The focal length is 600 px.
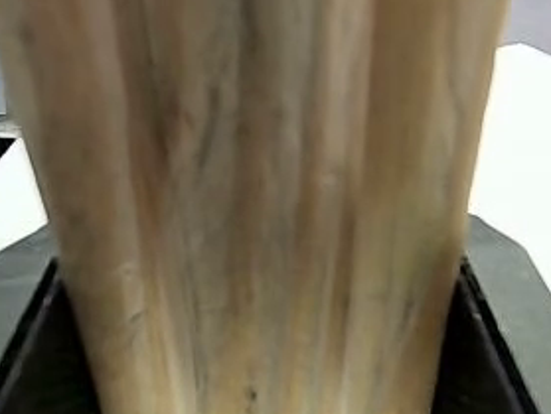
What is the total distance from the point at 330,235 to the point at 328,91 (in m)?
0.01

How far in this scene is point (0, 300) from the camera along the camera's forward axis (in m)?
0.07

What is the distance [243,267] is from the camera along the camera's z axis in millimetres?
64

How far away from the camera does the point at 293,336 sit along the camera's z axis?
68 mm

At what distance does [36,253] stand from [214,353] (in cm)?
2.5

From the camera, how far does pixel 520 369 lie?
57 mm

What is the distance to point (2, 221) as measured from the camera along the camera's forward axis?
53.4 cm

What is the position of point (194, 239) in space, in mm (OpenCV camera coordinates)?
(-9, 3, 63)

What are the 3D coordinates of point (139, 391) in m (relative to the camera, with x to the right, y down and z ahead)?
(-0.016, 0.022, 0.072)

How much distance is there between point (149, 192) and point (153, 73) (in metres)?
0.01

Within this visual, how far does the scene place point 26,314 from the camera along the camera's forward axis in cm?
6.2

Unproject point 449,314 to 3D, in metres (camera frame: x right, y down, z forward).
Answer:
(0.020, 0.012, 0.069)

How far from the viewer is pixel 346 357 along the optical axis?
2.72 inches

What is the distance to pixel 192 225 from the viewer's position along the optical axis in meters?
0.06

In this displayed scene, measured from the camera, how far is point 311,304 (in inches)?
2.59

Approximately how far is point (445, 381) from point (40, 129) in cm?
5.3

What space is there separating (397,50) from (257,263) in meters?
0.03

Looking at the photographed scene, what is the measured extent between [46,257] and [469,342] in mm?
49
